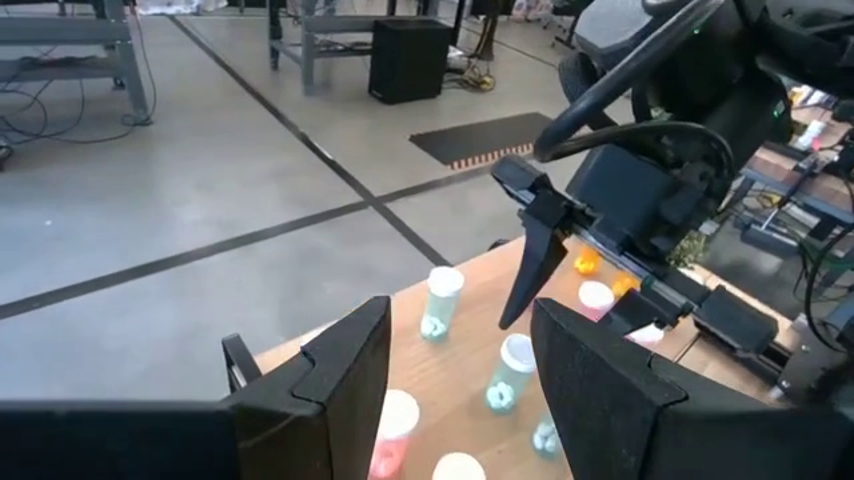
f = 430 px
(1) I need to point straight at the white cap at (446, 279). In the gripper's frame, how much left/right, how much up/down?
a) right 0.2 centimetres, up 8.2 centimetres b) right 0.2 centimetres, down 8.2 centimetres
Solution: b)
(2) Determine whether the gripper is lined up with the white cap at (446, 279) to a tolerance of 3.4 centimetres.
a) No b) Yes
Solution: a)
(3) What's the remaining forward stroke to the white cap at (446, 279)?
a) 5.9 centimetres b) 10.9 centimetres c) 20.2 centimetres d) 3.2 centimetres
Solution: c)
